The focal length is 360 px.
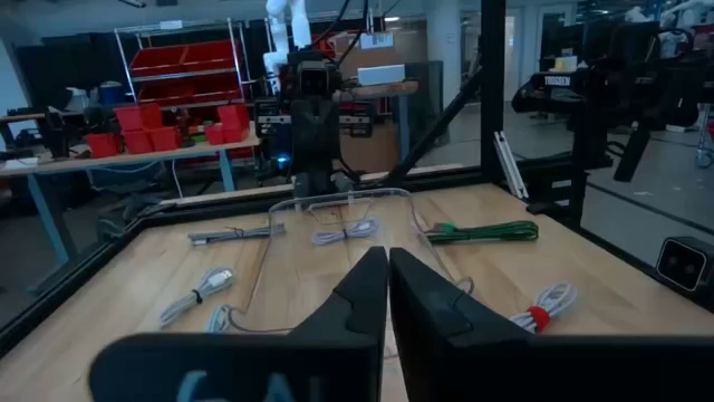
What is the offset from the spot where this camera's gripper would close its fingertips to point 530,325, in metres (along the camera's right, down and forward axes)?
(0.153, 0.097, 0.234)

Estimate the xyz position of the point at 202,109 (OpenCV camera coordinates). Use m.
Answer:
(-1.933, -1.161, 4.424)

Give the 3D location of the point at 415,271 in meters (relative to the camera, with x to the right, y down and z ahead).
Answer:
(0.013, 0.016, 0.087)

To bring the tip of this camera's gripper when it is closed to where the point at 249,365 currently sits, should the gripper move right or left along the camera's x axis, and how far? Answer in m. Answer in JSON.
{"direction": "left", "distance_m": 0.021}

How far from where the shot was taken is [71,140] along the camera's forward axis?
7.847 ft

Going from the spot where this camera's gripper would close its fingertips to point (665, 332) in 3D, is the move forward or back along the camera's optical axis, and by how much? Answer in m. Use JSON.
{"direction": "forward", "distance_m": 0.224}

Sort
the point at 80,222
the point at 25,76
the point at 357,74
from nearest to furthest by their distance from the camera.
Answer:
the point at 357,74, the point at 80,222, the point at 25,76

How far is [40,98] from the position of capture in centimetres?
432.6

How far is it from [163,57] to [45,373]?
16.141 ft

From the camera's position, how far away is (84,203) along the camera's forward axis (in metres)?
4.102

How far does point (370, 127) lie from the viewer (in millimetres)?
582

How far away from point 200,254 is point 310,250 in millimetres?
186

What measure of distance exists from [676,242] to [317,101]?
0.487 meters

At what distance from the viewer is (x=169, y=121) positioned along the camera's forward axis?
2254mm

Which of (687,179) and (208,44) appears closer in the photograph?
(687,179)

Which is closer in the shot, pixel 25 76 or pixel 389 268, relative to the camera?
pixel 389 268

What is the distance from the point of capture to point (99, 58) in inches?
171.38

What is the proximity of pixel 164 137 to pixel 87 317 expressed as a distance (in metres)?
1.948

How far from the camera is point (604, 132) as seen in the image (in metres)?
0.784

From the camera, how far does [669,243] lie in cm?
38.7

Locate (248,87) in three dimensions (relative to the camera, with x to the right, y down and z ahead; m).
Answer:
(-1.386, -1.452, 4.481)

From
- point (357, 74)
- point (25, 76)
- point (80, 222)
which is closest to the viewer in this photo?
point (357, 74)

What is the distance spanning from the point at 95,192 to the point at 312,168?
14.801ft

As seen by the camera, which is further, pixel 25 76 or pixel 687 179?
pixel 25 76

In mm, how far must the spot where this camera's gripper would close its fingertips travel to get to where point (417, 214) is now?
549

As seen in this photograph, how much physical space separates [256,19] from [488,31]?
4.583m

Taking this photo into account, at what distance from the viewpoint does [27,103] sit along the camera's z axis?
14.147ft
